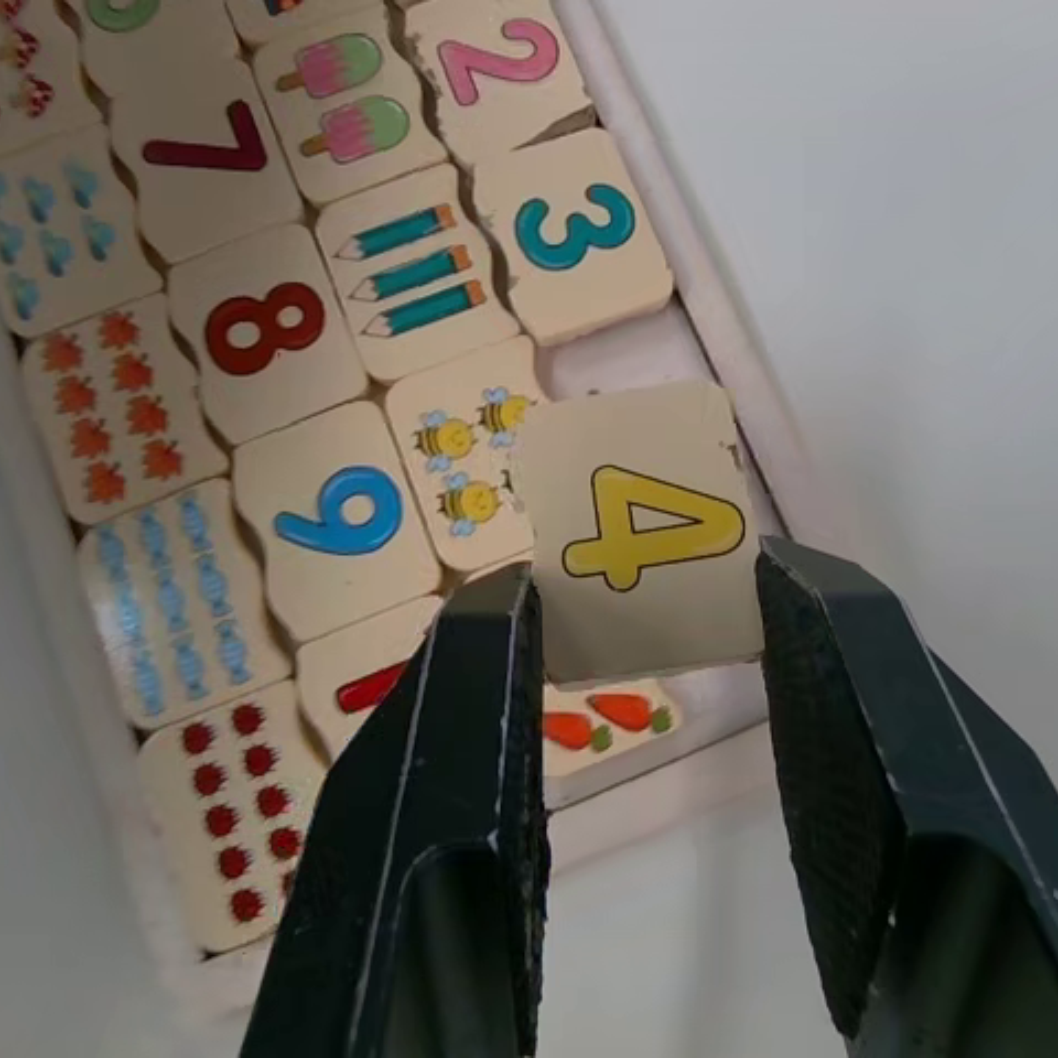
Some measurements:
[INFO] the tile at (263,325) range from camera (centimetres): 15
